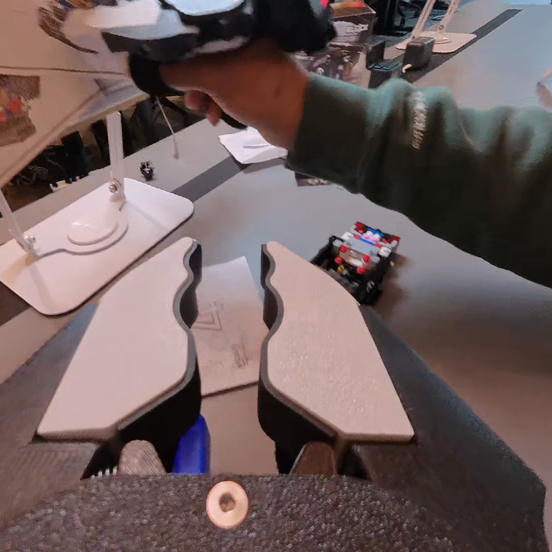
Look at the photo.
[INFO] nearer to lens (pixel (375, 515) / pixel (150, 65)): Pixel (375, 515)
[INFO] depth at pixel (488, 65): 93.9 centimetres
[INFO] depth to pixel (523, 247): 26.6 centimetres
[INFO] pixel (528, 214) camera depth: 25.1 centimetres
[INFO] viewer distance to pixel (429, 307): 33.3 centimetres
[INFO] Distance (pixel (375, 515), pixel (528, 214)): 26.2 centimetres
